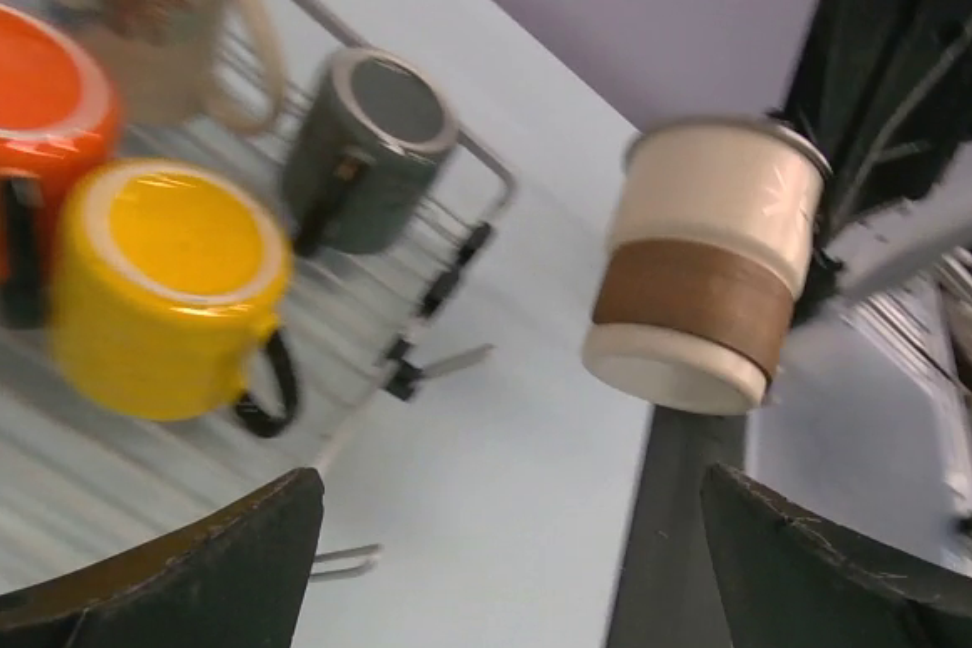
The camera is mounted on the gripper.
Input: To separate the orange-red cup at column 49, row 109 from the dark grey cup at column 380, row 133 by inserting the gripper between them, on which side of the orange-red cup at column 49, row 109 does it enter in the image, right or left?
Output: Right.
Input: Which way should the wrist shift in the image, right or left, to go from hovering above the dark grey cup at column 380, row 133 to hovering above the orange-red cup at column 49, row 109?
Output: Left.
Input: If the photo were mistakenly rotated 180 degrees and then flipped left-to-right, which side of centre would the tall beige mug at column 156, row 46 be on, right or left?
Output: Left.
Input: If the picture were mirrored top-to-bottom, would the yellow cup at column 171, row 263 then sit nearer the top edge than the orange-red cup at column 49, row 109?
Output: Yes.
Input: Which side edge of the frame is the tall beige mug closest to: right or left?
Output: Left.
